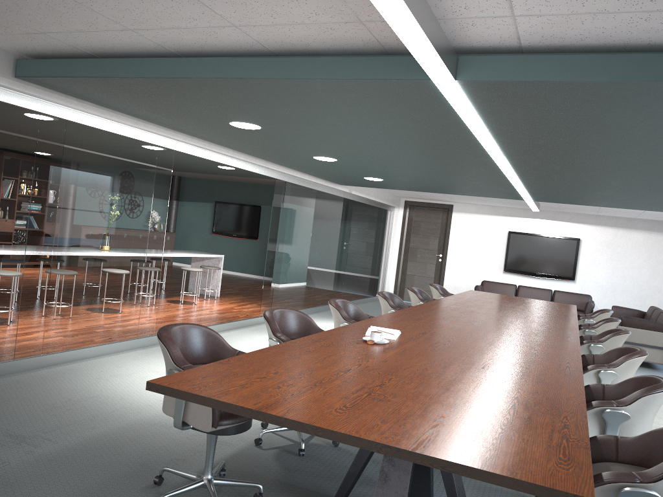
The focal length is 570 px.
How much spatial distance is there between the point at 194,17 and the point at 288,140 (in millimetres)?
2400

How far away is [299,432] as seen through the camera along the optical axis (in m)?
3.34

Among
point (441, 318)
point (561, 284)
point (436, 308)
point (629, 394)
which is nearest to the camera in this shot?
point (629, 394)

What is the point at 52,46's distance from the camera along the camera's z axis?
3.48 m

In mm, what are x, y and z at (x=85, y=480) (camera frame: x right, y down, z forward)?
(-1137, 1074, 2656)

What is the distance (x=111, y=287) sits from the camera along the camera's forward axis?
4.92m

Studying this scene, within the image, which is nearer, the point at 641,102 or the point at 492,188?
the point at 641,102

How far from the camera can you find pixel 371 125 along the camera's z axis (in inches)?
154

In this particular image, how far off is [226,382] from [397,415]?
0.60 meters

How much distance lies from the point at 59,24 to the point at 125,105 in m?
1.28

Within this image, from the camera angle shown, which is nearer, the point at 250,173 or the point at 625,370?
the point at 625,370

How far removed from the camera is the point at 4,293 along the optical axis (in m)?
3.99

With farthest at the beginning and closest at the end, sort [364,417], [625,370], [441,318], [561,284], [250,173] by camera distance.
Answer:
1. [561,284]
2. [250,173]
3. [441,318]
4. [625,370]
5. [364,417]

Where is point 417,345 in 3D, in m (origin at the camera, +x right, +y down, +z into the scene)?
(0.48, 0.54, 3.18)

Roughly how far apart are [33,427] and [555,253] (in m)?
9.77

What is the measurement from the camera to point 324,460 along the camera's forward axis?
10.6ft

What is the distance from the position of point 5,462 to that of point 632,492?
2.68 meters

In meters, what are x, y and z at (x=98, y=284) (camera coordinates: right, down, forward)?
(-1.94, 0.30, 4.78)

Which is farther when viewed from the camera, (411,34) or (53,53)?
(53,53)

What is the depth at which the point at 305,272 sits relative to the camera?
27.9 feet

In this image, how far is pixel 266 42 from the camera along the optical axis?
2.91 meters

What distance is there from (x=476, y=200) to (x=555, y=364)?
26.2ft

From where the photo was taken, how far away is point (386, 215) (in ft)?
38.6
